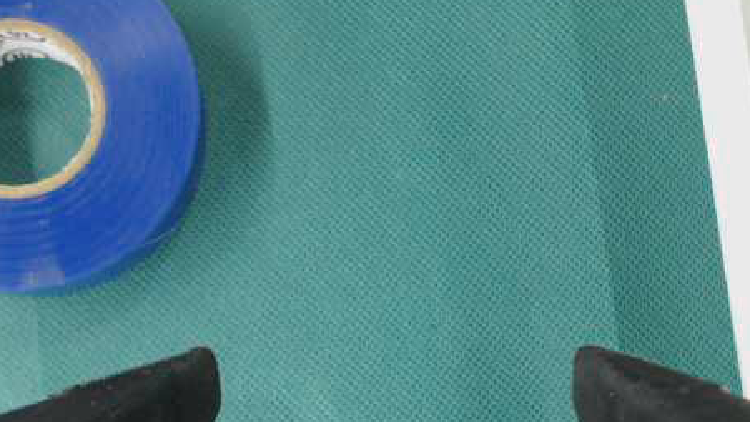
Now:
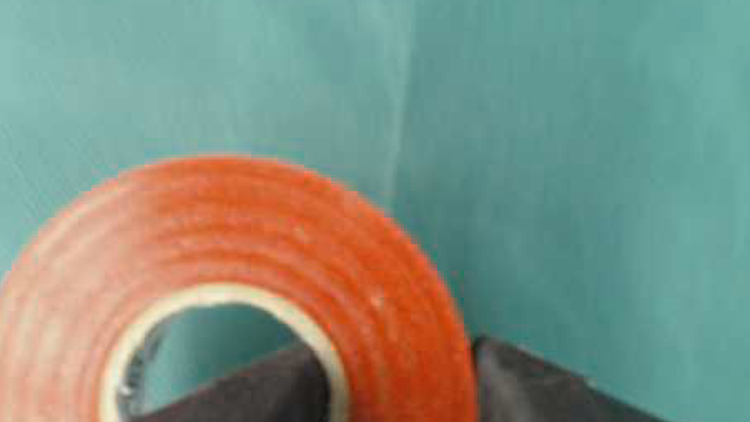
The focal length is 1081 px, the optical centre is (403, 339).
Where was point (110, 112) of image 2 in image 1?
out of view
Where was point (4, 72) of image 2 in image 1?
out of view
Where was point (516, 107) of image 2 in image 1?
out of view
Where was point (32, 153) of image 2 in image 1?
out of view
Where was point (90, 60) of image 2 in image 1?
out of view
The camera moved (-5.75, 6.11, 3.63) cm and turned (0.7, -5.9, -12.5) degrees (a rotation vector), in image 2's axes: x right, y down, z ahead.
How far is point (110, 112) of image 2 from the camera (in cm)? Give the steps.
Match in image 1: out of view, so can't triangulate
Estimated depth ≈ 20.6 cm
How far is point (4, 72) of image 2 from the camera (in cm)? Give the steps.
Match in image 1: out of view, so can't triangulate
Estimated depth ≈ 20.6 cm
